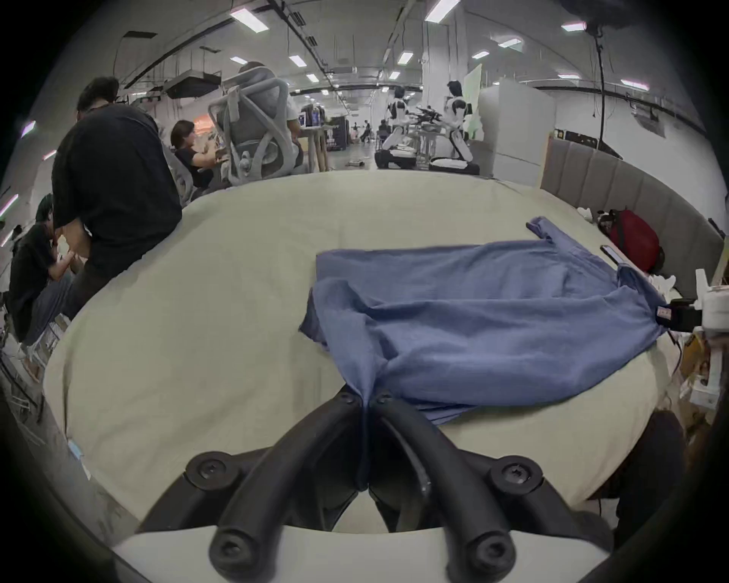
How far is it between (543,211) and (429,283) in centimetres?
69.8

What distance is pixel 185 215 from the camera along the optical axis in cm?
65.0

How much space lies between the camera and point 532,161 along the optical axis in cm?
215.7

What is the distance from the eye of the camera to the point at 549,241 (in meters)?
0.33

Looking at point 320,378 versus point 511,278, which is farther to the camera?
point 511,278

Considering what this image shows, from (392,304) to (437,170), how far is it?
309.4cm

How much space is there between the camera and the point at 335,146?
541.9 centimetres

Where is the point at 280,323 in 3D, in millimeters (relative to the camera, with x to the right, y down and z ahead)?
(-92, 33, 220)

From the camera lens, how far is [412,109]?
2532 mm

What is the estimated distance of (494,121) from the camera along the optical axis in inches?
81.10

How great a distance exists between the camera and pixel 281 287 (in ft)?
0.87

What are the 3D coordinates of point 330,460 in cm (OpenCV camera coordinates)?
(-1.3, 6.3, 6.4)

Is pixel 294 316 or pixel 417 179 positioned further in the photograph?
pixel 417 179

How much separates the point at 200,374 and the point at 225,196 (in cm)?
87.2

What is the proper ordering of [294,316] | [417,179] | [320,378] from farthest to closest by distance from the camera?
[417,179] > [294,316] > [320,378]

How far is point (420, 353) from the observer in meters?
0.14

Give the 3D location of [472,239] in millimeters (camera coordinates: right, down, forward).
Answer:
(194, -96, 356)

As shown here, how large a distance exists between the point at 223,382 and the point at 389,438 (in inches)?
6.81

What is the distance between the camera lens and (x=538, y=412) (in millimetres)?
129

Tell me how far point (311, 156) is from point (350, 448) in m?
1.45

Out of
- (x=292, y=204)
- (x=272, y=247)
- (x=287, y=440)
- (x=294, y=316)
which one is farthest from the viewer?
(x=292, y=204)

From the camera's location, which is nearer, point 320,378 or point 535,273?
point 320,378

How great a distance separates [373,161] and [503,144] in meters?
2.47
